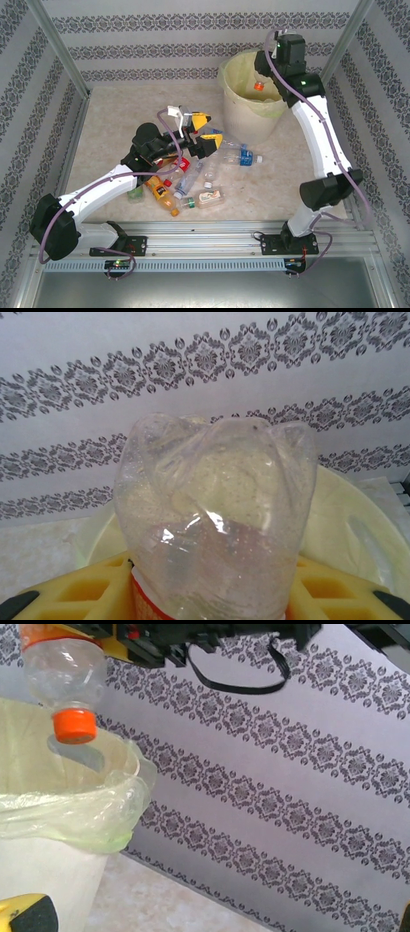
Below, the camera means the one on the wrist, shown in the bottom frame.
> How far is the hanging bottle at 63,670 from where the picture was taken?
~10.2 in
> The spot at 303,776 — depth?
~25.4 in
> The bin wall at 27,872 is how far from the hanging bottle at 63,670?
~6.1 in
